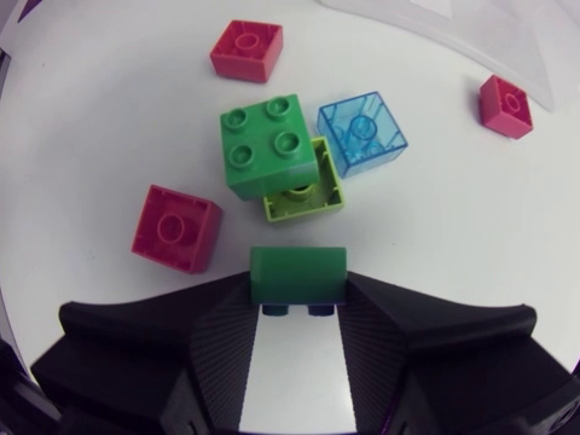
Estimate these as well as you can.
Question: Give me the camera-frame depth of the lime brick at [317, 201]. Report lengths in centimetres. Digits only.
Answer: 12

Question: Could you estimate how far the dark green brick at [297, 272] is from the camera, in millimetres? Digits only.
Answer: 95

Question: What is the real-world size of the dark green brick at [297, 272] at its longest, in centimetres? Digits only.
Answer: 3

